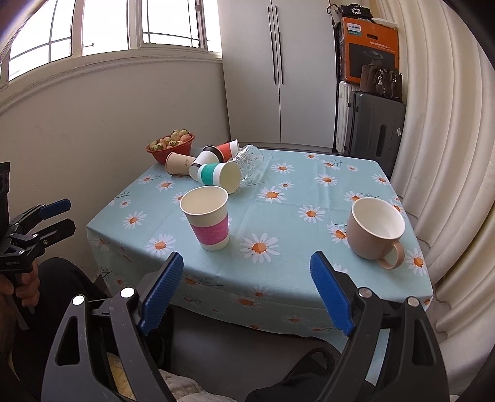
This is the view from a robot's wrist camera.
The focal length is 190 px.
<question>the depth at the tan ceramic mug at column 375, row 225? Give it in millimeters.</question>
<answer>The depth is 289 mm.</answer>
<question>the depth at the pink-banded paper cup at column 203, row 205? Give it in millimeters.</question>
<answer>The depth is 310 mm.</answer>
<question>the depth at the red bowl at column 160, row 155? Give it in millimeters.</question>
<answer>The depth is 591 mm.</answer>
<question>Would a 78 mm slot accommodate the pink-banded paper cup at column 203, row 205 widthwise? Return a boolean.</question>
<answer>True</answer>
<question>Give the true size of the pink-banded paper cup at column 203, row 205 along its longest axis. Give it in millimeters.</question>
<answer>Looks like 106 mm.</answer>
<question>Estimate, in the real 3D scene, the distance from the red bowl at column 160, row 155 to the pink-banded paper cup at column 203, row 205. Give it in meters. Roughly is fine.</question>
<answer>Around 0.40 m, point to point.</answer>
